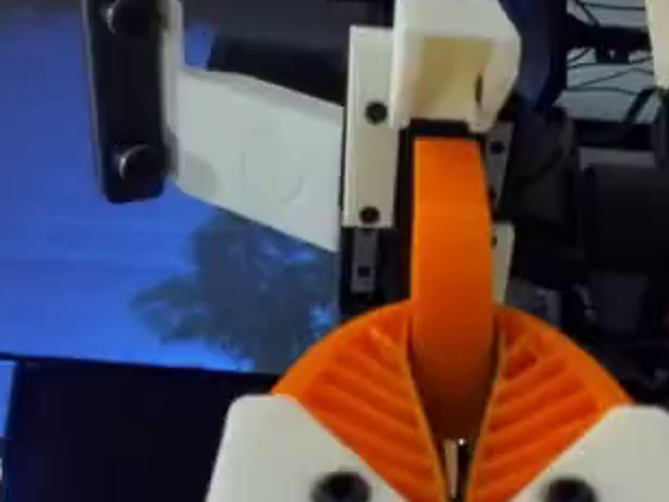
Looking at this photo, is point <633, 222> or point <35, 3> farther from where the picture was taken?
Point <35, 3>.
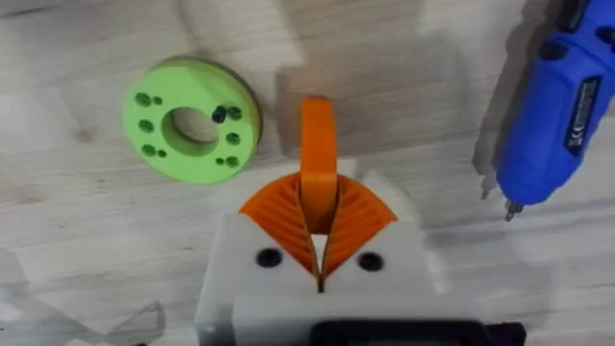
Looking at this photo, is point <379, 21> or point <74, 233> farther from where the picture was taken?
Point <74, 233>.
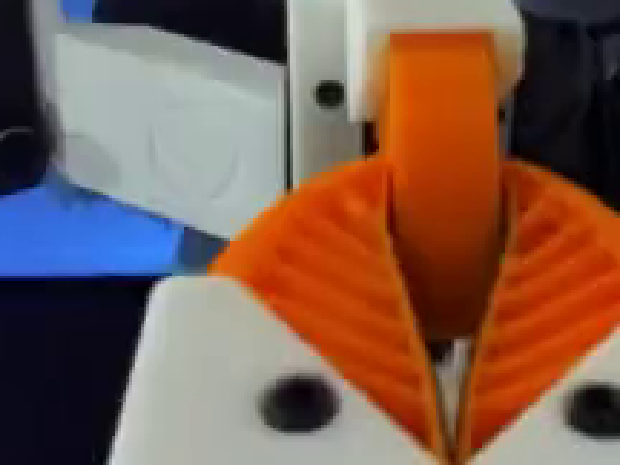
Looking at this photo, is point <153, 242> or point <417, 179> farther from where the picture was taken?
Point <153, 242>.
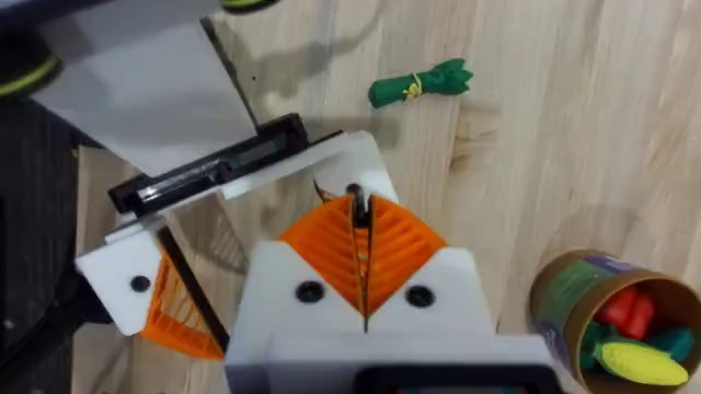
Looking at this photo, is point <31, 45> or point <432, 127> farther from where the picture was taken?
Point <432, 127>.
